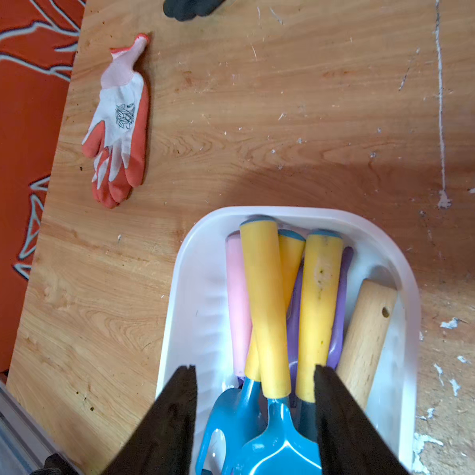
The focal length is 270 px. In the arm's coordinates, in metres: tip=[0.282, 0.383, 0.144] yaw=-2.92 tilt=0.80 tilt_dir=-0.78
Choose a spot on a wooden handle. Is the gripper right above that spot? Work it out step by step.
Wooden handle: at (366, 338)
Spot straight below the gripper: (328, 340)
Error right in the picture: about 0.021 m
Error up in the picture: about 0.001 m
Picture right, in the arm's axes = (cos(yaw), sin(yaw)) = (cos(-2.92), sin(-2.92)) = (-0.976, -0.220)
Picture up, in the arm's axes = (-sin(yaw), cos(yaw)) = (0.220, -0.976)
Move = error right * picture right + error up * picture up = 0.021 * (-0.976, -0.220) + 0.001 * (0.220, -0.976) = (-0.020, -0.006) m
Goal = tip + move = (0.282, 0.383) + (-0.020, -0.006) = (0.262, 0.377) m
Length of the move = sqrt((-0.020)^2 + (-0.006)^2) = 0.021 m
Lined up (within 0.02 m)? 0.021 >= 0.02, so no
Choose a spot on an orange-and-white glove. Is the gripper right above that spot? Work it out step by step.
Orange-and-white glove: at (121, 124)
Spot straight below the gripper: (328, 340)
Error right in the picture: about -0.269 m
Error up in the picture: about 0.225 m
Picture right, in the arm's axes = (cos(yaw), sin(yaw)) = (cos(-2.92), sin(-2.92)) = (-0.976, -0.220)
Picture up, in the arm's axes = (-sin(yaw), cos(yaw)) = (0.220, -0.976)
Move = error right * picture right + error up * picture up = -0.269 * (-0.976, -0.220) + 0.225 * (0.220, -0.976) = (0.312, -0.160) m
Goal = tip + move = (0.282, 0.383) + (0.312, -0.160) = (0.594, 0.223) m
Length of the move = sqrt(0.312^2 + (-0.160)^2) = 0.351 m
Lined up (within 0.02 m)? 0.351 >= 0.02, so no
